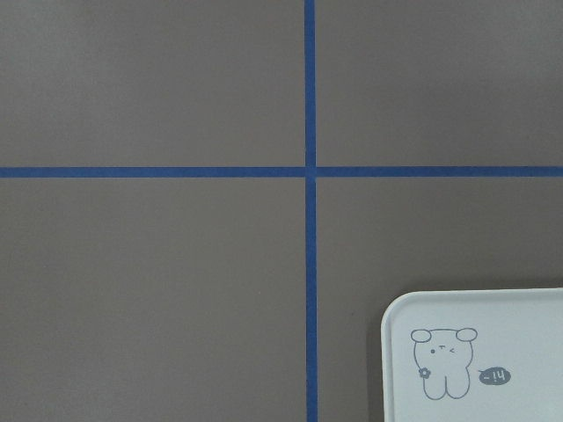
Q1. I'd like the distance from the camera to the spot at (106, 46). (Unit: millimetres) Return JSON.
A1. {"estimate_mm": 394}

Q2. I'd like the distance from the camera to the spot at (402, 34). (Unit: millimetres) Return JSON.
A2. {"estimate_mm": 393}

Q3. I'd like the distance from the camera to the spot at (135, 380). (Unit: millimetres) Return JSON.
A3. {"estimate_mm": 373}

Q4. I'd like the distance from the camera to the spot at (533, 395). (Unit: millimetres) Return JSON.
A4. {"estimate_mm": 368}

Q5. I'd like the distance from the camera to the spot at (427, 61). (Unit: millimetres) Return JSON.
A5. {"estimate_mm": 391}

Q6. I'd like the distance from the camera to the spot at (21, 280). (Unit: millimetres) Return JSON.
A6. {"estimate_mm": 379}

